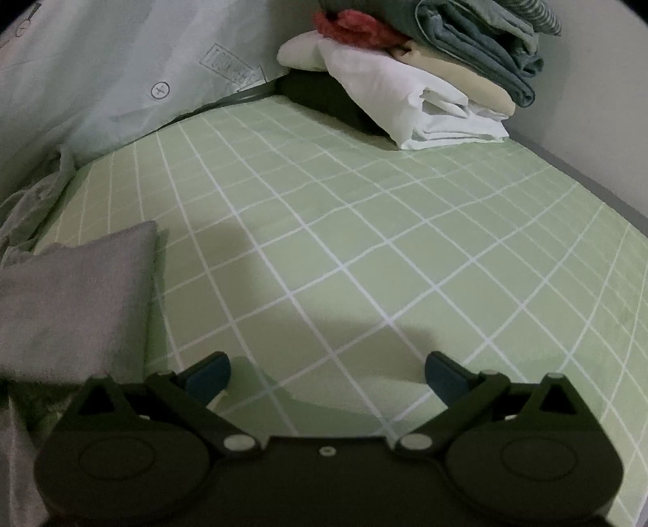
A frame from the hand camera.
<question>Which is the closer of the two, the surface at (278, 347) or the surface at (280, 74)? Use a full sentence.</question>
<answer>Between the surface at (278, 347) and the surface at (280, 74), the one closer to the camera is the surface at (278, 347).</answer>
<question>Distance of the surface at (566, 149) relative to the surface at (85, 212)? Use a full sentence.</question>
<answer>A straight line from the surface at (85, 212) to the surface at (566, 149) would be 65.0cm long.</answer>
<question>How far does the camera sit from the surface at (300, 287)? Use a full sentence.</question>
<answer>The surface at (300, 287) sits 18.0cm from the camera.</answer>
<question>What distance separates the surface at (330, 419) from the surface at (280, 74)? Use a full sentence.</question>
<answer>Going straight from the surface at (330, 419) to the surface at (280, 74) covers 51.8cm.</answer>
<question>Please report the distance between the lens and the surface at (85, 212). Use a full sentence.</question>
<answer>The depth at the surface at (85, 212) is 24.6cm.</answer>
